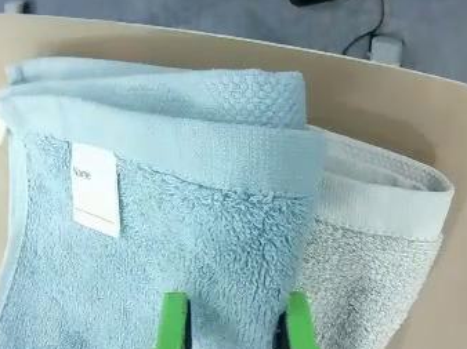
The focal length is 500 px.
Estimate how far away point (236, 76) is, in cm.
15.5
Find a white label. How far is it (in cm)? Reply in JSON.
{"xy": [93, 164], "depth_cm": 19.2}
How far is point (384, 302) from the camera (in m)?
0.179
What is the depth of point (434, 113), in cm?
18.6
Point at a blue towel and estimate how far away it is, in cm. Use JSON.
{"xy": [218, 153], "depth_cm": 15.4}
